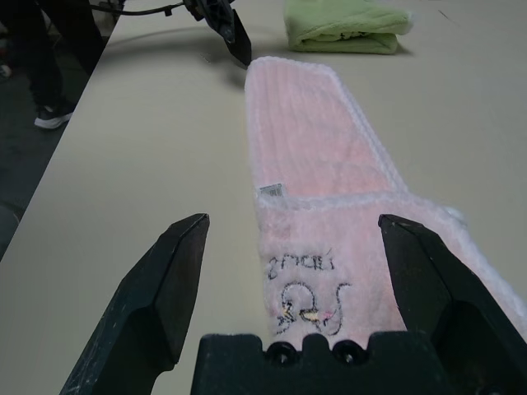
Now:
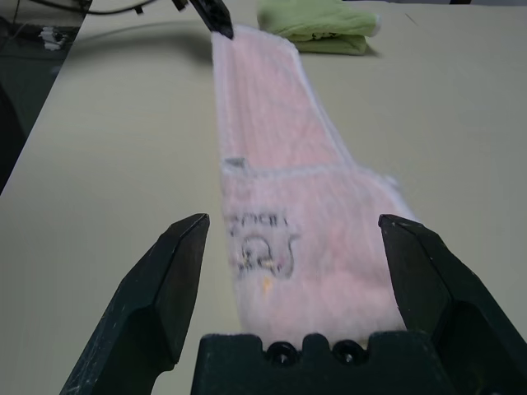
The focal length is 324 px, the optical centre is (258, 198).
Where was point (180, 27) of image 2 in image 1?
[205, 31]
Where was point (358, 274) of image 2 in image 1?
hidden
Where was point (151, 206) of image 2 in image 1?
hidden
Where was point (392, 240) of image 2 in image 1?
on the gripper
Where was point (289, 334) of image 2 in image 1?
hidden
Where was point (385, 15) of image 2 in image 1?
[417, 12]
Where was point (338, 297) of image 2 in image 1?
hidden
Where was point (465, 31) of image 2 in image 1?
[507, 25]
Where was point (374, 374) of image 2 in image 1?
on the gripper
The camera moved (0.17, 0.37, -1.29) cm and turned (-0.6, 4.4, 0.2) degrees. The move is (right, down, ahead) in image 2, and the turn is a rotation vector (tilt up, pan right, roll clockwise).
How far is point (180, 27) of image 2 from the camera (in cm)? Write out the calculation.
Match in image 1: (205, 31)
Lens distortion: small
Without the rotation = (205, 31) rotated by (0.6, -4.4, -0.2) degrees = (178, 24)
Disparity in y = 24 - 27 = -3 px, too small to triangulate
Depth by eye: about 46.2 cm
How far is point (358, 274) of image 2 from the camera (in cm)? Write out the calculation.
Match in image 1: hidden, so can't triangulate
Depth by eye: about 19.8 cm
